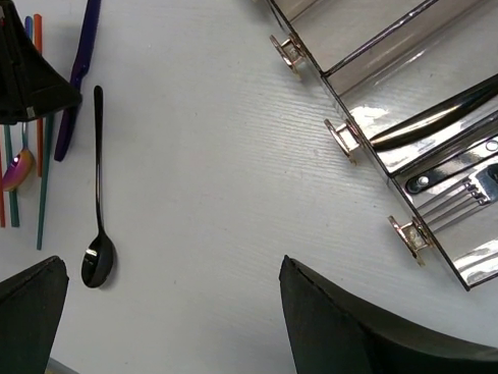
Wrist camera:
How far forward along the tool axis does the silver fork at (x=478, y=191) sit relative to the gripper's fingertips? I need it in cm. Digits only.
10.9
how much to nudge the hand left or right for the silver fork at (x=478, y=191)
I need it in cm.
20.6 to the right
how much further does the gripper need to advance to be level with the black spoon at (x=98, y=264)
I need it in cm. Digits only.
13.8
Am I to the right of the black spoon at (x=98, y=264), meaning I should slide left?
yes
